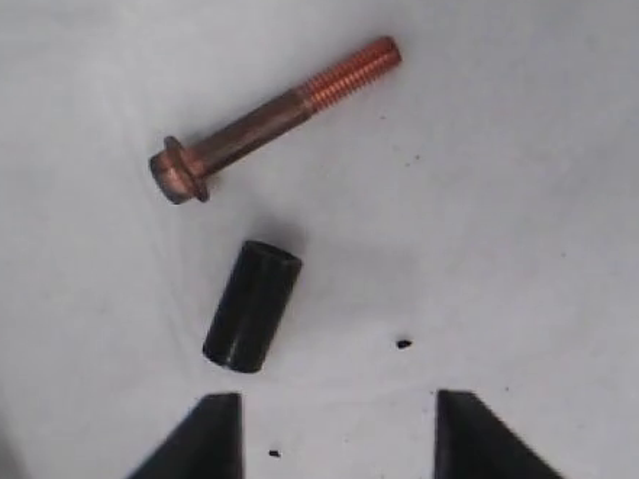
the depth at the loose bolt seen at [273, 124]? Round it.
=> 20 cm
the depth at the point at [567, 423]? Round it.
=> 21 cm
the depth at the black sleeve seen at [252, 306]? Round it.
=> 20 cm
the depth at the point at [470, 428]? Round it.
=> 10 cm
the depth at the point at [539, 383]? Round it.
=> 21 cm
